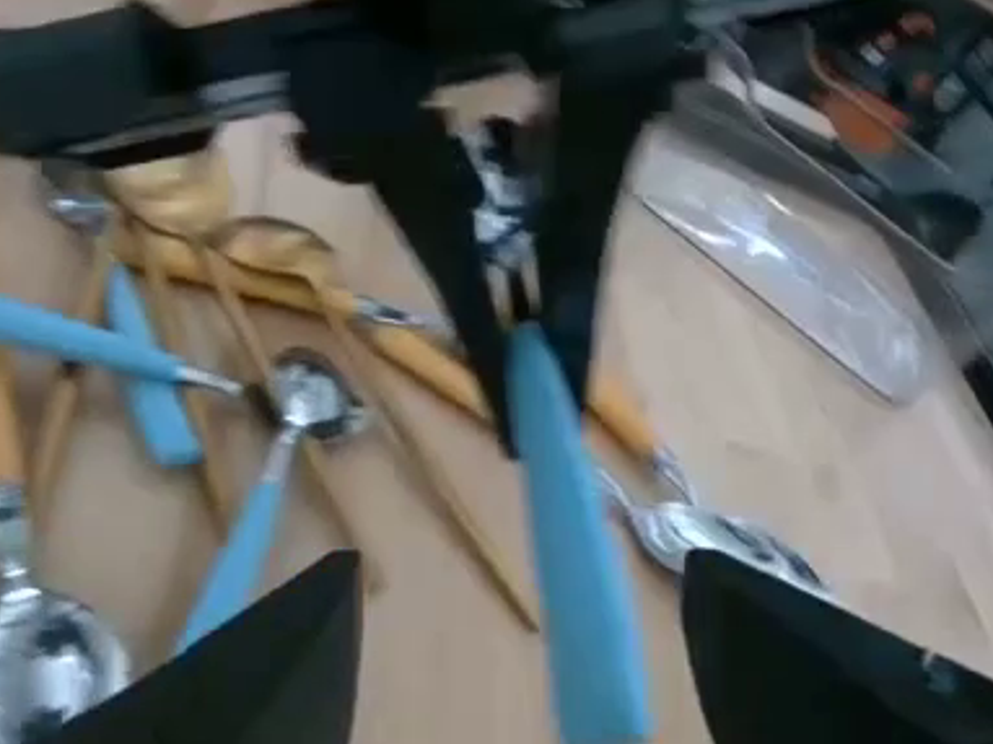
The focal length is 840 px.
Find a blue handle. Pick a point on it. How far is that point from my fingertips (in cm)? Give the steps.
Where the fingertips would meet: at (523, 578), depth: about 10.9 cm
Blue handle: at (595, 641), depth: about 13.3 cm
Ahead = object depth - fingertip depth = 13.3 - 10.9 = 2.4 cm
Right of the fingertips: about 1.4 cm
Down from the fingertips: about 1.4 cm
Total distance = sqrt(ahead^2 + right^2 + down^2) = sqrt(2.4^2 + 1.4^2 + 1.4^2) = 3.1 cm
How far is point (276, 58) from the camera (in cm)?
16.1
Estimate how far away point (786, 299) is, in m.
0.523
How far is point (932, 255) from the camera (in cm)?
63.4
